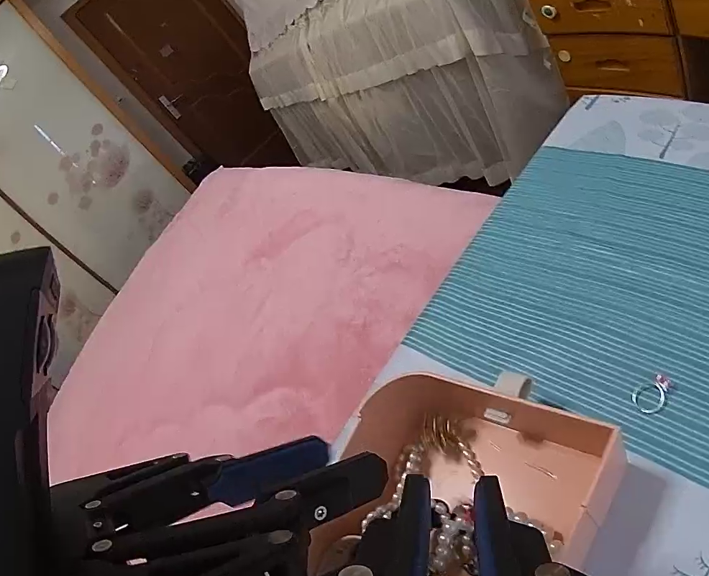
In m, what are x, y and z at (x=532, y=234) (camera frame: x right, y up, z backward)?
(0.131, 0.044, -0.311)

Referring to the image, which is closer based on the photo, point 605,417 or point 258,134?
point 605,417

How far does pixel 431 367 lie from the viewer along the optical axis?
0.28m

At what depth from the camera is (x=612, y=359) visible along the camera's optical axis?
211mm

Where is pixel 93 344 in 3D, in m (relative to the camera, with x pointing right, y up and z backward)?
(-1.091, -0.164, -1.573)

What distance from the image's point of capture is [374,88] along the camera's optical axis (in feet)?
4.64

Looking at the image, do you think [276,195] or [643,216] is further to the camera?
[276,195]

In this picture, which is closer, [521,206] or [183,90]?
[521,206]

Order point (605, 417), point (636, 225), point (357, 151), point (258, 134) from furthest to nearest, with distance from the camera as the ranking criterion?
point (258, 134) > point (357, 151) > point (636, 225) > point (605, 417)

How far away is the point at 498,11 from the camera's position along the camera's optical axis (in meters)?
0.94

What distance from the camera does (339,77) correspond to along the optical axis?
1509mm

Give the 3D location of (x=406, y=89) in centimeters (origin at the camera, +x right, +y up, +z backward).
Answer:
(13.5, 64.9, -131.5)

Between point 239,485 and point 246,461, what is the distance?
0.01 metres

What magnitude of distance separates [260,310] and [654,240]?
24.81 inches

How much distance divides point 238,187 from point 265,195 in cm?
28.9

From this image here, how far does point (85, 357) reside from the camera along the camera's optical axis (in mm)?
1559

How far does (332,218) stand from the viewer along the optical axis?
2.633 ft

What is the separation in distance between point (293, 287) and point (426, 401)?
0.52 meters

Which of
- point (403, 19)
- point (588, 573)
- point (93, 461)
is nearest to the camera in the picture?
point (588, 573)

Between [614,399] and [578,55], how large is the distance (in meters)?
1.01

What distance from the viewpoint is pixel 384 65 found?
1282mm

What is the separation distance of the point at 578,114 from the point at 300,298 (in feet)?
1.56

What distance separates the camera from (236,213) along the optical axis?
1.21m
